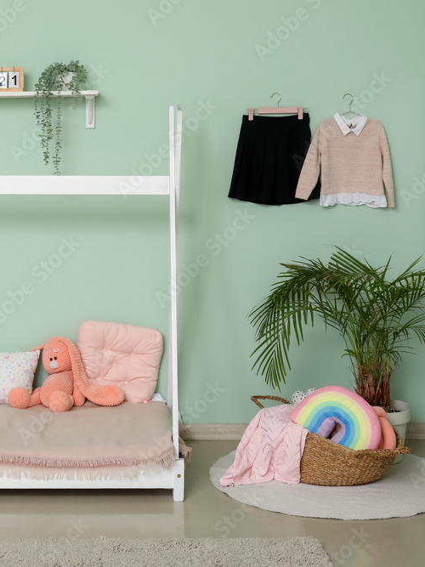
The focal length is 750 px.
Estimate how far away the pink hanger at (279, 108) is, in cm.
360.9
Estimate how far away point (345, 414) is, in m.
3.078
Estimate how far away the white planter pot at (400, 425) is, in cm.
339.6
